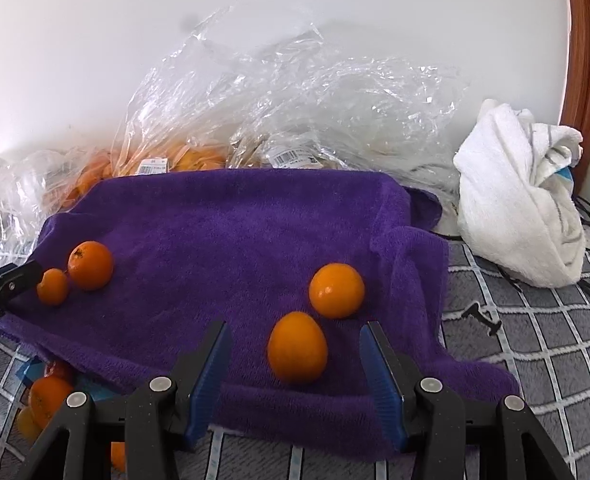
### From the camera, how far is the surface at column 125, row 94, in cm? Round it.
I'd estimate 37 cm.

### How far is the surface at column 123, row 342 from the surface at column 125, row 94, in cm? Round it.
Around 39 cm.

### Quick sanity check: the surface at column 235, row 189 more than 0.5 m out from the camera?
Nope.

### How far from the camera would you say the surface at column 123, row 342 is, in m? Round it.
Approximately 0.17 m.

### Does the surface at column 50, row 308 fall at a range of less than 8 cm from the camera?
Nope.

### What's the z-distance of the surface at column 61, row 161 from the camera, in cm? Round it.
Roughly 32 cm from the viewpoint.

